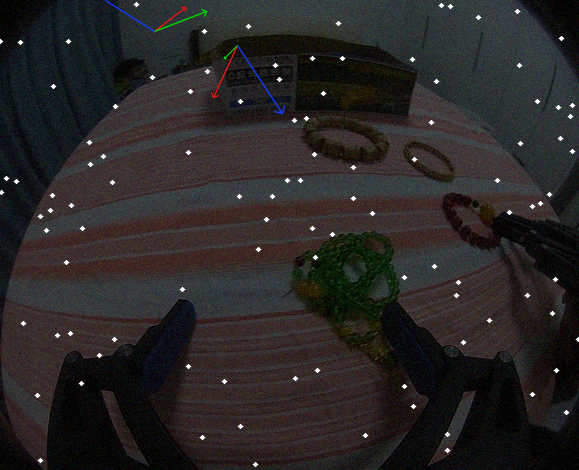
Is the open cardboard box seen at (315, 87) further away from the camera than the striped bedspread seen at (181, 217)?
yes
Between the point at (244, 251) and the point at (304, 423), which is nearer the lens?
the point at (304, 423)
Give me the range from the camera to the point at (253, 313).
4.4 in
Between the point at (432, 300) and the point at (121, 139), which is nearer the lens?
the point at (432, 300)
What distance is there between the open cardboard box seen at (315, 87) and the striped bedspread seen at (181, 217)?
8.6 in
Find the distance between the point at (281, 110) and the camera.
9.7 in
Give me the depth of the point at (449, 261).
5.2 in
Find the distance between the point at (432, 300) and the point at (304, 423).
4.1 in
